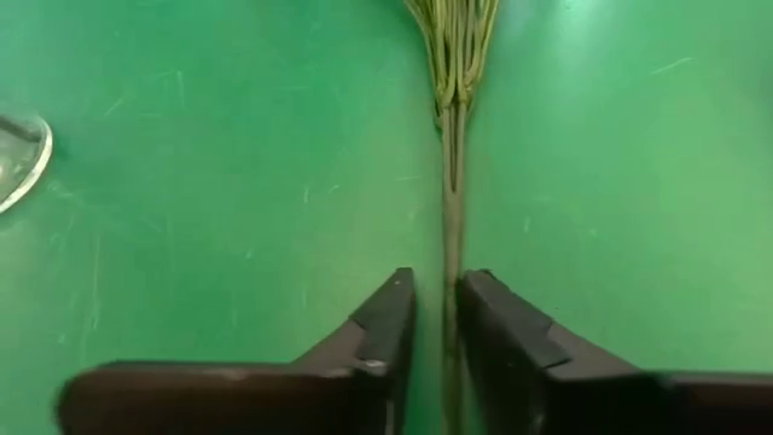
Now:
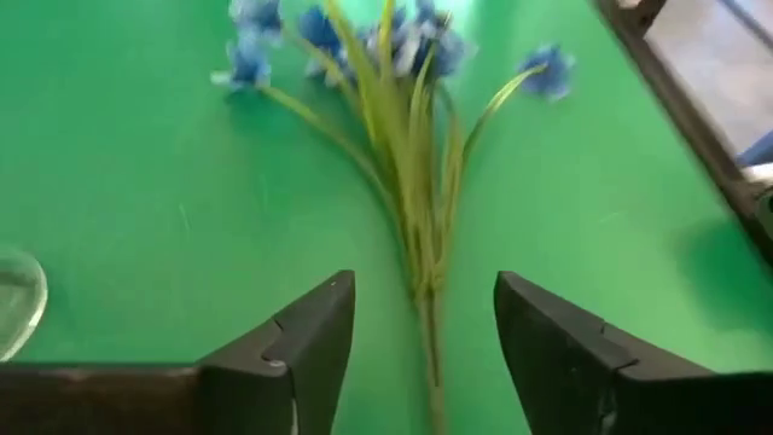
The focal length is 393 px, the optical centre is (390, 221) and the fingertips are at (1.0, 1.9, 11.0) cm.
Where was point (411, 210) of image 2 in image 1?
[441, 18]
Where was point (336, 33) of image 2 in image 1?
out of view
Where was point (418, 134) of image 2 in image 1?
out of view
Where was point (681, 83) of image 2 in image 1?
out of view
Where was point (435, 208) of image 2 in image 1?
[470, 15]
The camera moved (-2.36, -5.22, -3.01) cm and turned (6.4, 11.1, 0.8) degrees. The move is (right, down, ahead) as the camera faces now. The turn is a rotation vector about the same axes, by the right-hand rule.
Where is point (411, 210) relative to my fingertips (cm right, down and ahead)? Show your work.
Match in image 1: (441, 18)
Lens distortion: small
Corrected for the turn = (441, 18) rotated by (-6.4, -11.1, -0.8) degrees = (361, 72)
Disparity in y = 72 - 210 = -138 px
Pixels from centre = 72 - 221 = -149 px
Depth = (focal length * move down - pixels from centre * move ahead) / disparity = (393 * (-5.22) - (-149) * (-3.01)) / (-138) = (-2051.46 - 448.49) / (-138) = -2499.95 / (-138) = 18.1 cm
Right of the camera = (x - centre x) * depth / focal length = (411 - 390) * 18.1 / 393 = 1.0 cm
Down from the camera = (y - centre y) * depth / focal length = (210 - 221) * 18.1 / 393 = -0.5 cm
From the fingertips = (right, down, depth) - fingertips = (1.0, -0.5, 18.1) - (1.0, 1.9, 11.0) = (0.0, -2.4, 7.1) cm
Between the fingers? no
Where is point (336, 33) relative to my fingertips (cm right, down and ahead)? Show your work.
Match in image 1: out of view, so can't triangulate
Depth by eye: about 21.8 cm
Right of the camera = (x - centre x) * depth / focal length = (336 - 390) * 21.8 / 393 = -3.0 cm
Down from the camera = (y - centre y) * depth / focal length = (33 - 221) * 21.8 / 393 = -10.4 cm
From the fingertips = (right, down, depth) - fingertips = (-3.0, -10.4, 21.8) - (1.0, 1.9, 11.0) = (-4.0, -12.3, 10.8) cm
Between the fingers? no
